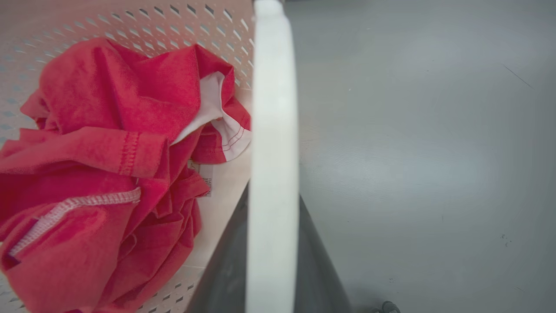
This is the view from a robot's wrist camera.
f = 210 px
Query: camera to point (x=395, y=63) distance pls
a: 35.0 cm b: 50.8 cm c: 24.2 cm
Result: c
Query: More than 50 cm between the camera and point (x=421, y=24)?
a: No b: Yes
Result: a
